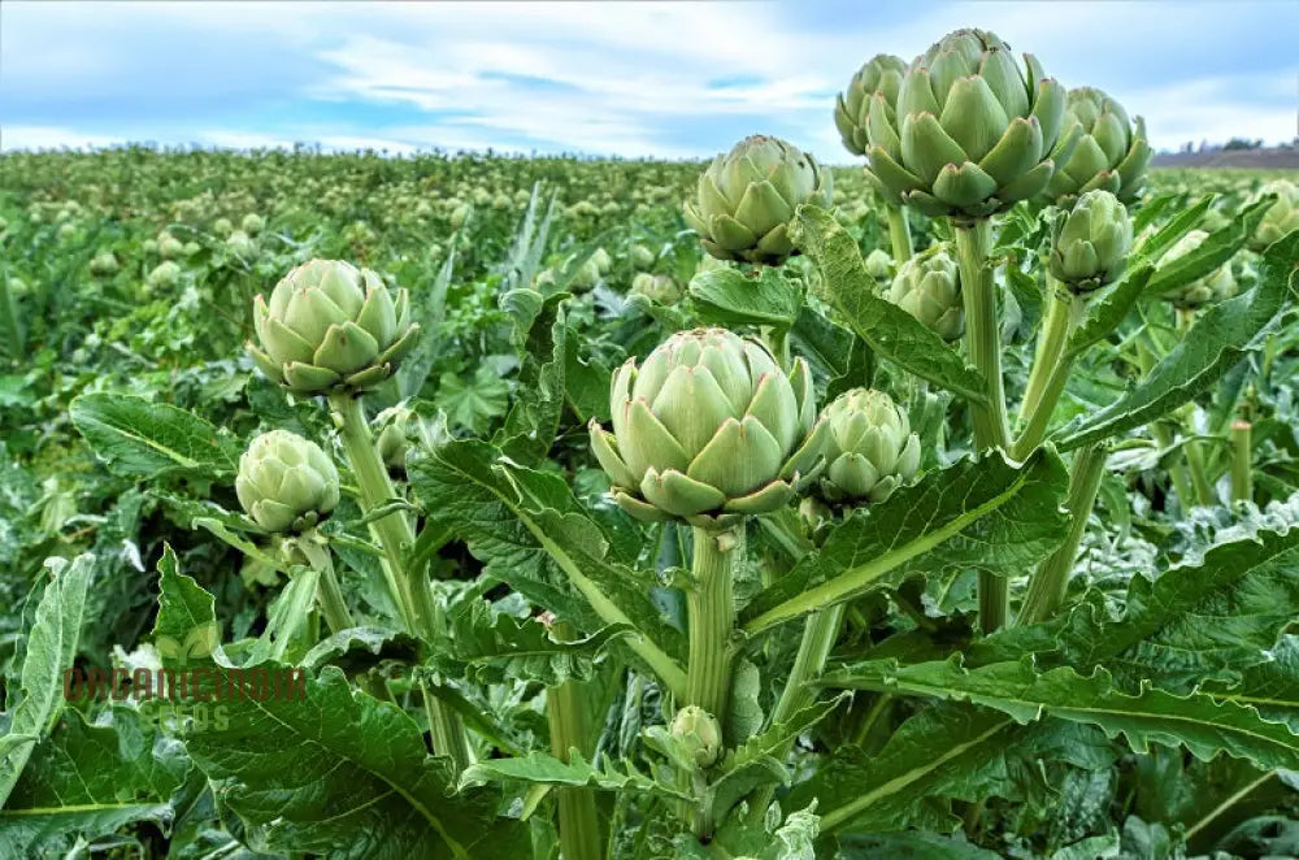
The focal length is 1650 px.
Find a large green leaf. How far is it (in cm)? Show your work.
Position in the image: (929, 535)
Edges: (742, 613), (1067, 481)
Apparent span = √((1067 - 742)² + (613 - 481)²) = 351 px
Actual span ≈ 16.7 cm
Distance = focal length · actual span / apparent span = 1650 · 16.7 / 351 = 78.5 cm
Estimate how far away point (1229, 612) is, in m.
0.83
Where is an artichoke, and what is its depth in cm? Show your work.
Position in the image: (709, 430)
Edges: (592, 446), (813, 415)
Apparent span = √((813 - 592)² + (446 - 415)²) = 223 px
Actual span ≈ 10.0 cm
Distance = focal length · actual span / apparent span = 1650 · 10.0 / 223 = 74.0 cm
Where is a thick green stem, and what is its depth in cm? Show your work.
Position in the image: (993, 378)
Edges: (977, 222), (996, 628)
Apparent span = √((996 - 977)² + (628 - 222)²) = 406 px
Actual span ≈ 22.2 cm
Distance = focal length · actual span / apparent span = 1650 · 22.2 / 406 = 90.2 cm
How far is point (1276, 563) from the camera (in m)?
0.81
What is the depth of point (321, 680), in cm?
79.5
